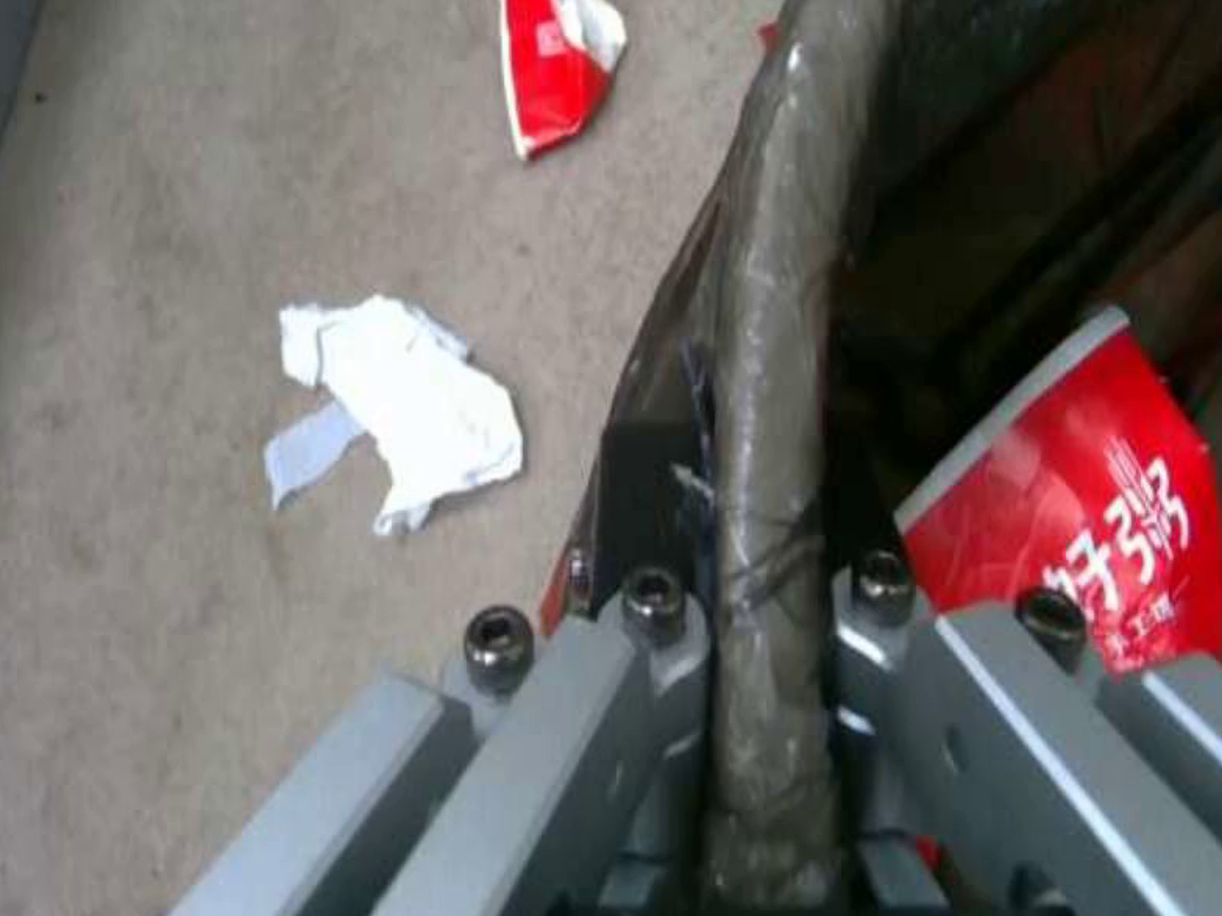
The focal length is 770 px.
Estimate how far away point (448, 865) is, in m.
0.066
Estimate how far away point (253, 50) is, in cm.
73.7
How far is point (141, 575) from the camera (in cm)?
55.4
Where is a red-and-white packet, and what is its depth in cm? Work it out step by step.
Location: (562, 28)
Edges: (502, 46), (626, 36)
Span in pixels = sqrt((626 - 502)^2 + (46 - 36)^2) = 124 px
Physical span ≈ 10.5 cm
Depth = focal length * physical span / span in pixels = 770 * 10.5 / 124 = 65.2 cm
